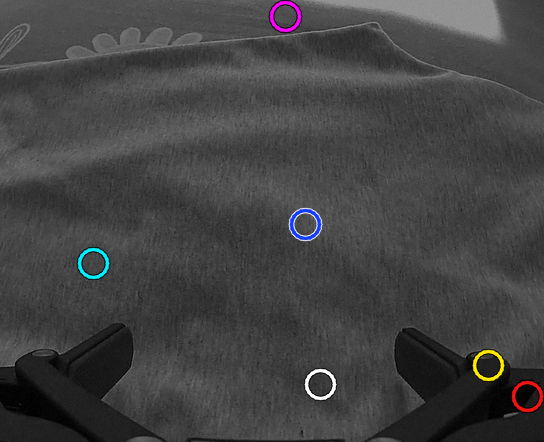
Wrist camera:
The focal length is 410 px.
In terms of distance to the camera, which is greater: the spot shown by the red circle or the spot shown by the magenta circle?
the spot shown by the magenta circle
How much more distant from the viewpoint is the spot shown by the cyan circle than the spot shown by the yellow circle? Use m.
0.098 meters
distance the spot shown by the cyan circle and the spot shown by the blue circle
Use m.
0.101 meters
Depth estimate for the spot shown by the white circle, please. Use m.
0.150 meters
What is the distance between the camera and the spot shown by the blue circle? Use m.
0.187 meters
